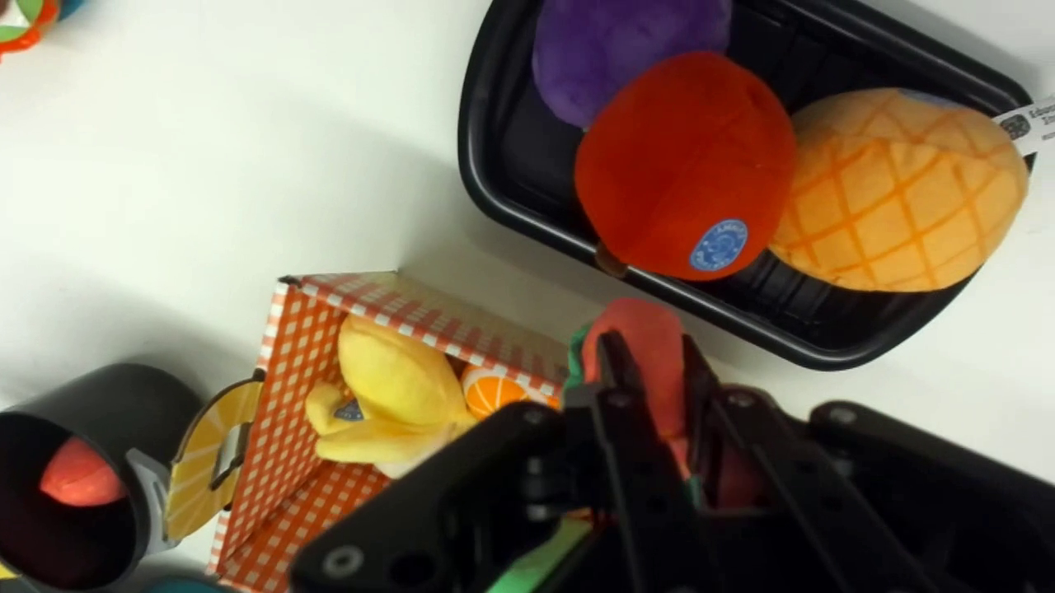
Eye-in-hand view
the plain orange plush at (686, 151) measured width ... 0.073 metres
the black tray at (826, 48) / the yellow banana plush at (397, 373) distance ... 0.247 metres
